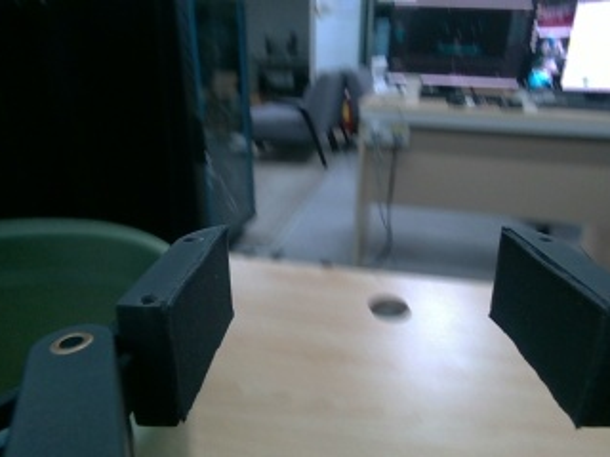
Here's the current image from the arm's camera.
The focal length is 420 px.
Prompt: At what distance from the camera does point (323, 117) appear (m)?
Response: 3.46

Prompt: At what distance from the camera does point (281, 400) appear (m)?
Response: 0.38

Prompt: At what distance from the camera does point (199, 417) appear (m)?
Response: 0.37

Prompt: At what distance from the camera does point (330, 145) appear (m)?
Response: 4.11

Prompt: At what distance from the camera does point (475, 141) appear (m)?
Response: 1.55

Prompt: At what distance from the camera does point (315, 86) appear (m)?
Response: 3.35

